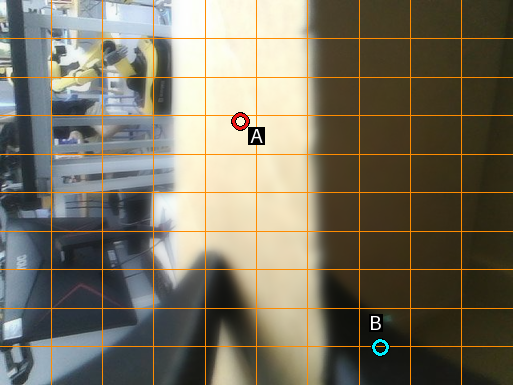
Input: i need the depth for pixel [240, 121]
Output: about 9 centimetres
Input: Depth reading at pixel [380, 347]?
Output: about 7 centimetres
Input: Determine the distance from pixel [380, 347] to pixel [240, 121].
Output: about 5 centimetres
